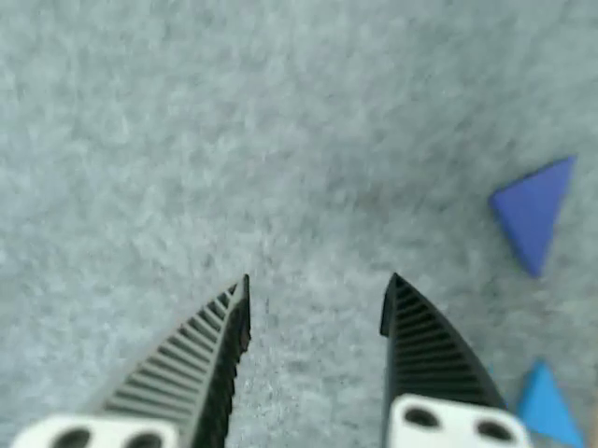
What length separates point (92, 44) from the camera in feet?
0.722

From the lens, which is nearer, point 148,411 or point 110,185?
point 148,411

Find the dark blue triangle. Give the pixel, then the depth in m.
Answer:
(534, 217), 0.213 m

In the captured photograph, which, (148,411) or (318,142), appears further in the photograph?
(318,142)

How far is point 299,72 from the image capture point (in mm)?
220

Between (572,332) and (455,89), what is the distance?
0.463 ft

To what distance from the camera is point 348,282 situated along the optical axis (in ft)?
0.726

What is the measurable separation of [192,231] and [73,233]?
0.062m

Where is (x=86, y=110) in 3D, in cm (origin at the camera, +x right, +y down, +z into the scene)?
(-11.0, -6.1, 22.1)

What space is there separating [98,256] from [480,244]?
20.0cm

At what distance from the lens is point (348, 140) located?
0.722ft

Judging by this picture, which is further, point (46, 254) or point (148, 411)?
point (46, 254)

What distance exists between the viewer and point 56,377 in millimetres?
224

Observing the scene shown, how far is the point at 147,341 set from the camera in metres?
0.223

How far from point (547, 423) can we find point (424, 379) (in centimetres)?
17.7

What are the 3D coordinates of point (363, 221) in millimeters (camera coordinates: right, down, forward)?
(35, -3, 220)

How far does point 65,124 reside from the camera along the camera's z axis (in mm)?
221

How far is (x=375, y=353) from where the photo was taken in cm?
22.2
